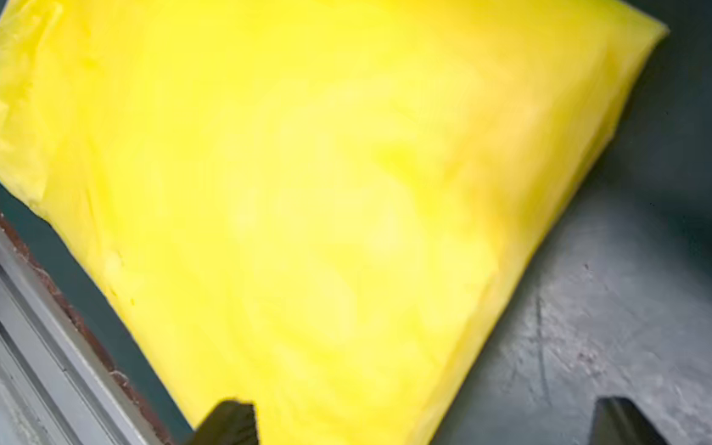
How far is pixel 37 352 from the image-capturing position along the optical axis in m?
0.337

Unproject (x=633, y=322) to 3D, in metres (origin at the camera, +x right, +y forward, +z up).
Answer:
(0.073, 0.149, -0.023)

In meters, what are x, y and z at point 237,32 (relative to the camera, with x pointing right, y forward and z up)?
(-0.038, 0.179, 0.057)

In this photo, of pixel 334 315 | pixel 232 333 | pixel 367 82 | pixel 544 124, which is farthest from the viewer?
pixel 232 333

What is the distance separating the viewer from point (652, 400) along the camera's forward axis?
0.491ft

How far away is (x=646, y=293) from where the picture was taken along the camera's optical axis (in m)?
0.146

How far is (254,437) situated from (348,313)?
2.69 inches

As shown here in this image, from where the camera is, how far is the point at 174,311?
0.226 meters

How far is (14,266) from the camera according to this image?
1.120ft

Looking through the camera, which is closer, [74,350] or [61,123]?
[61,123]

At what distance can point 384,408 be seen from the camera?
0.179 m

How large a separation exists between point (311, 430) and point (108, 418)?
152mm

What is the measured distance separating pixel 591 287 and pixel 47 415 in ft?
0.989

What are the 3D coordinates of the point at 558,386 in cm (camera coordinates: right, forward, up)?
(5.7, 16.4, -4.1)

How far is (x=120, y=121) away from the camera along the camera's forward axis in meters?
0.224

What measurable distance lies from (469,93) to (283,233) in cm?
7.3

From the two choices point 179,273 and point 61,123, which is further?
point 61,123

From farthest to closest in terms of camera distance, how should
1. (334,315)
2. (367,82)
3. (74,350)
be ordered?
1. (74,350)
2. (334,315)
3. (367,82)

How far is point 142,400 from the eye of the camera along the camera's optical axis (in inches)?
11.26

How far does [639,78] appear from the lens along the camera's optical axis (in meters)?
0.138

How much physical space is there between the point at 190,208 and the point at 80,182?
73mm

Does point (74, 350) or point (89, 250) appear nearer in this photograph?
point (89, 250)

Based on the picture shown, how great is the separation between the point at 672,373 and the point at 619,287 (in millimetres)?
22
